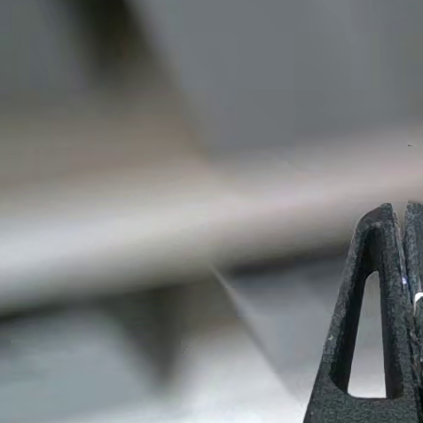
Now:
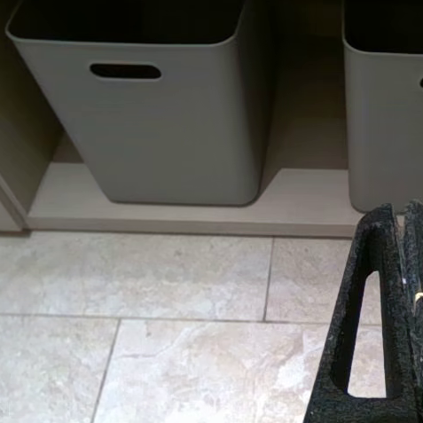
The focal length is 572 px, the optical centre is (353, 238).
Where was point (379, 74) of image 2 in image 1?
[270, 309]
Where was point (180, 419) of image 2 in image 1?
out of view
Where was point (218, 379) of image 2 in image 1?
out of view
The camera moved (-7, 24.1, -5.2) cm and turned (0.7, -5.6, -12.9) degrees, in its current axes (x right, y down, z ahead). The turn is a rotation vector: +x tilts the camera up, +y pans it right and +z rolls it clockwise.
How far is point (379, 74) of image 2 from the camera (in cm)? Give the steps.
Same point in image 1: (270, 309)
Lens distortion: small
With the camera's turn undone = (270, 309) rotated by (-0.7, 5.6, 12.9) degrees = (312, 301)
Parallax in y = 301 - 74 = 227 px
Pixels from centre = 301 - 238 = 63 px
Depth = (focal length * move down - pixels from centre * move ahead) / parallax = (572 * 24.1 - 63 * (-5.2)) / 227 = (13785.2 - (-327.6)) / 227 = 14112.8 / 227 = 62.2 cm
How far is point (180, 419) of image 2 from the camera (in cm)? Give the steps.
Same point in image 1: out of view, so can't triangulate
Estimated depth: about 70.9 cm
